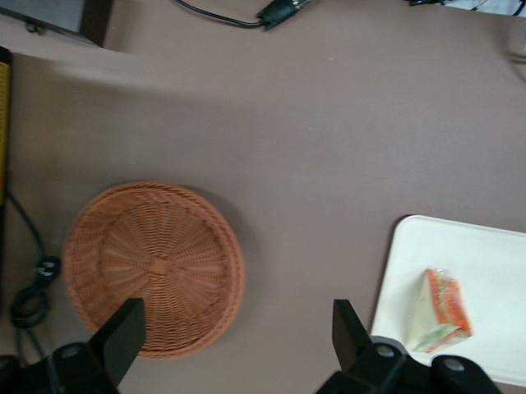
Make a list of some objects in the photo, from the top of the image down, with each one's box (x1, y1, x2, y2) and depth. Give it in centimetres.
- round wicker basket: [62, 181, 245, 359], 53.0 cm
- black cable connector: [6, 190, 61, 365], 56.9 cm
- white tray: [371, 216, 526, 387], 53.5 cm
- wrapped sandwich: [406, 269, 473, 353], 45.4 cm

